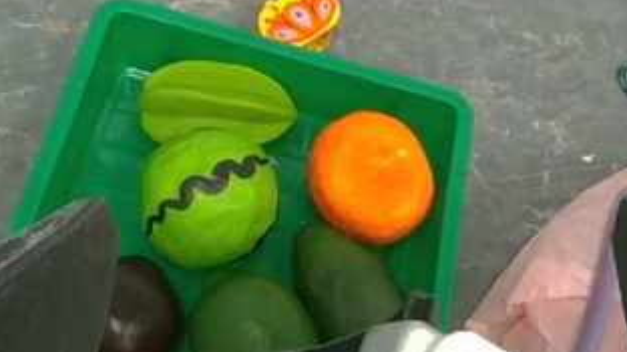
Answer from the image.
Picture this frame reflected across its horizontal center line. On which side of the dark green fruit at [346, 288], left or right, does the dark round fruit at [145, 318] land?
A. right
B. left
B.
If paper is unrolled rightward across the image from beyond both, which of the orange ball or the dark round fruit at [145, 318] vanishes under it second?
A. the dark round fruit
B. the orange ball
B.
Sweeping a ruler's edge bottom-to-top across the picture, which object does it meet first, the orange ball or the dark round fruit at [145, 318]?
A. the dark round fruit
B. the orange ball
A.
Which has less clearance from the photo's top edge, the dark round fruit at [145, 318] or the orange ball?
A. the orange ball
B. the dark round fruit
A.
